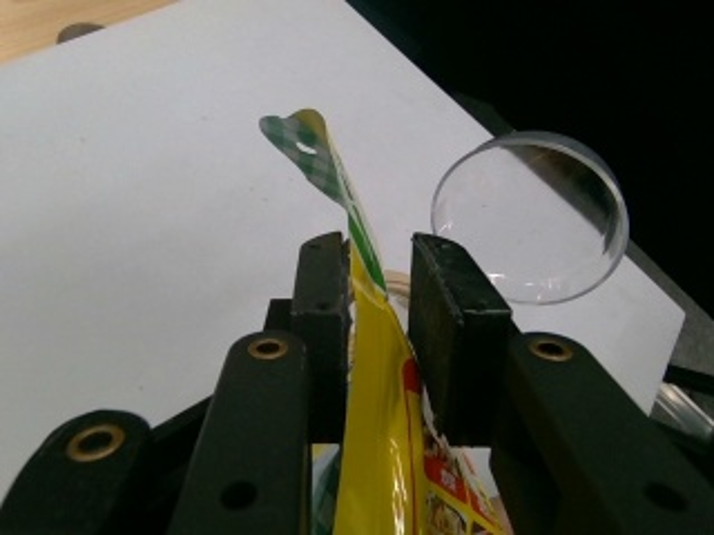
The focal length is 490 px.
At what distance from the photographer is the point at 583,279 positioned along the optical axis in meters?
0.211

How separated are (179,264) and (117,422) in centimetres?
24.8

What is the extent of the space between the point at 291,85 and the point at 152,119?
4.71 inches

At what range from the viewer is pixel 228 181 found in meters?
0.334

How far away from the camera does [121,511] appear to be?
5.1 cm

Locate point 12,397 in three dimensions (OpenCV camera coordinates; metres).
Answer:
(-0.172, 0.065, 0.231)

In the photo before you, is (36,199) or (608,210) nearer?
(608,210)

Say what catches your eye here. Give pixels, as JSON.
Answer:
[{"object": "clear plastic bowl", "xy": [532, 219]}, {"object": "bag", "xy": [382, 377]}]

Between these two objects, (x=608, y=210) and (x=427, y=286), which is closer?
(x=427, y=286)

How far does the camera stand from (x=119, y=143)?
31.4 cm

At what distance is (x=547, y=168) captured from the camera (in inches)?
7.82

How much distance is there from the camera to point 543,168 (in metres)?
0.200

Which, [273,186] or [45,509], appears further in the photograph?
[273,186]

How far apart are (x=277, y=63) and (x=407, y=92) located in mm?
123

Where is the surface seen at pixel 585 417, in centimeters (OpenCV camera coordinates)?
(2.8, 1.9, 6.2)

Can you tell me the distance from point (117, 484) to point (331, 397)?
37 mm

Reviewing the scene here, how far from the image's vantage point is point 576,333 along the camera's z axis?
15.64 inches

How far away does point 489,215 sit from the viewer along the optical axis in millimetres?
221
